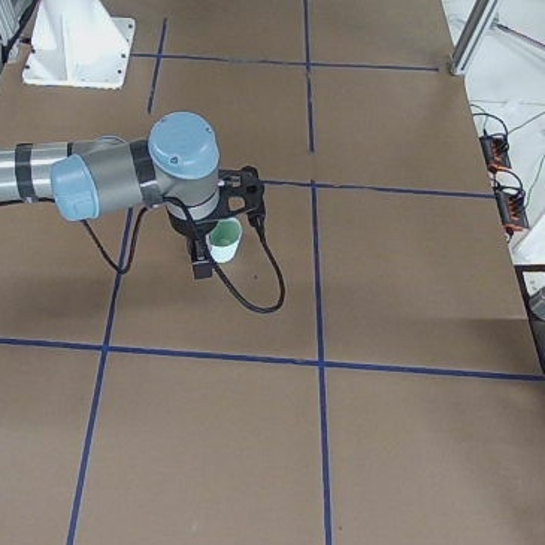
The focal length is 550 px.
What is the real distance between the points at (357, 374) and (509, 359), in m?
0.28
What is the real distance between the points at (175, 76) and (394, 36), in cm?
62.3
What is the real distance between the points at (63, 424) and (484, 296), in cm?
82.6
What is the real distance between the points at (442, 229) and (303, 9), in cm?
78.1
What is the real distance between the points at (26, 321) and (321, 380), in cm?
56.3
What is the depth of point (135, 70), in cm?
144.9
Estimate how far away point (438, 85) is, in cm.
141.7
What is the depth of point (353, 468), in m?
0.91
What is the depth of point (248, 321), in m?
1.05
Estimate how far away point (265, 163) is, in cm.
127.1
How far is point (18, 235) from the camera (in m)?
1.16
